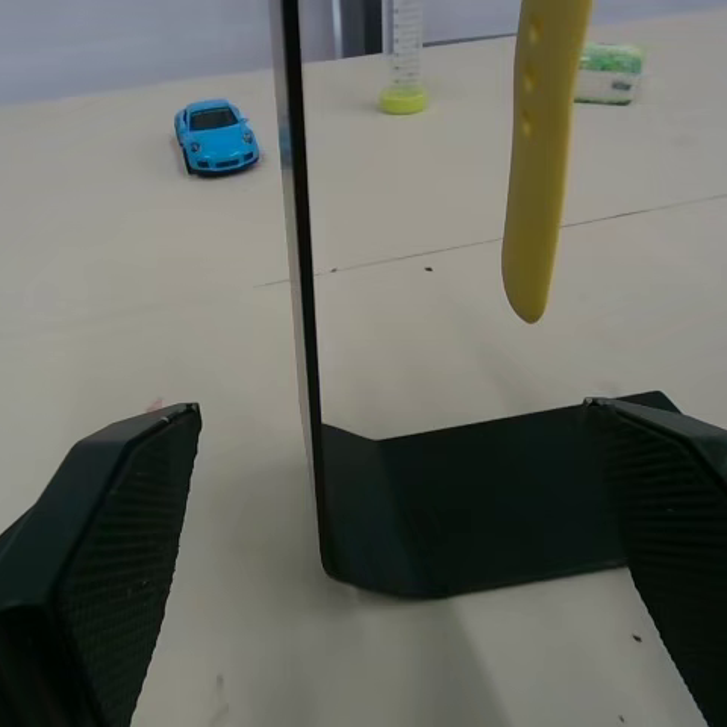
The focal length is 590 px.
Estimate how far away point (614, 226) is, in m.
0.278
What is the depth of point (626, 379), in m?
0.195
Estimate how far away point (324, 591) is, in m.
0.142
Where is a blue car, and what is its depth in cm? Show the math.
Position in the image: (218, 132)
Edge pixels: (180, 148), (250, 127)
Apparent span = √((250 − 180)² + (148 − 127)²) = 73 px
Real span ≈ 4.5 cm
Depth = focal length × real span / apparent span = 590 × 4.5 / 73 = 36.4 cm
